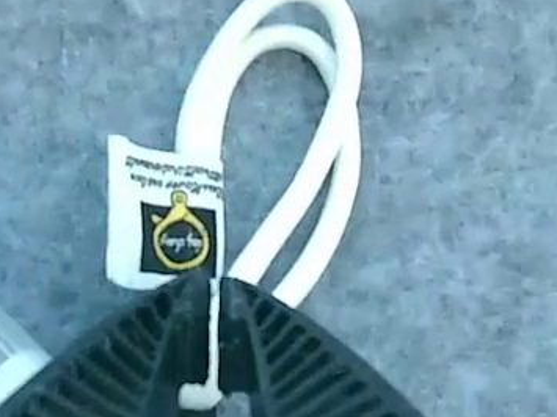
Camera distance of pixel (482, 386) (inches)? 5.9 inches
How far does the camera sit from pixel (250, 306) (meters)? 0.118 meters
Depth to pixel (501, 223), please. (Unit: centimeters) 15.6 centimeters
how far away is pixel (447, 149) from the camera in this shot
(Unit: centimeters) 15.9 centimeters
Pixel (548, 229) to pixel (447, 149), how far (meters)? 0.027 meters
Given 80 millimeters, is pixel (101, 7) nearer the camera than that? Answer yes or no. no
